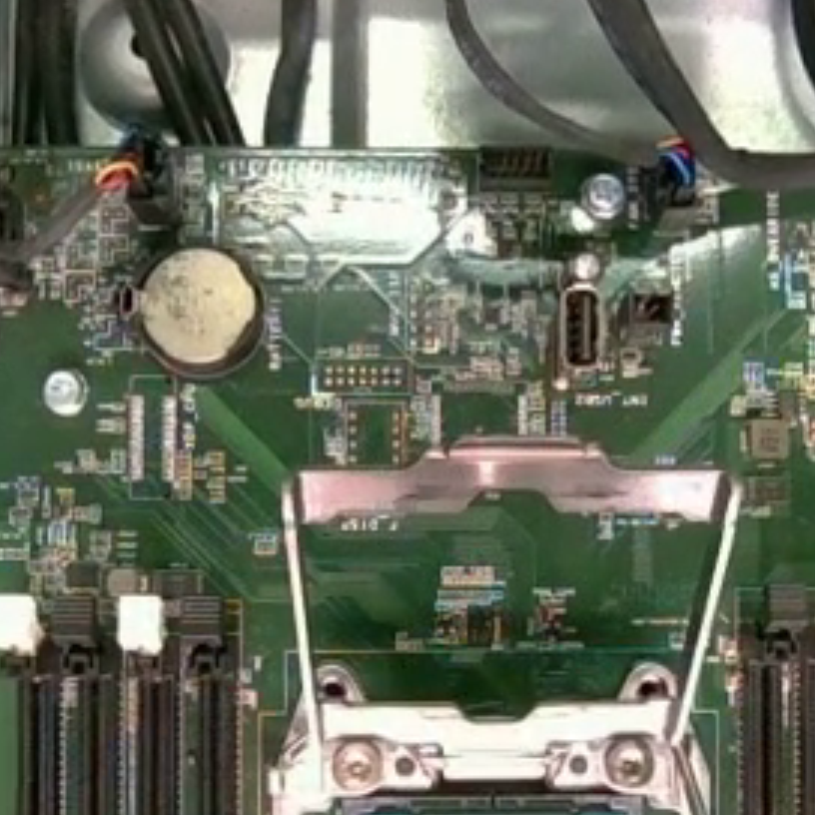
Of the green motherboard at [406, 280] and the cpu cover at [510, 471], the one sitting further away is the green motherboard.
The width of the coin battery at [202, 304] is 2 cm.
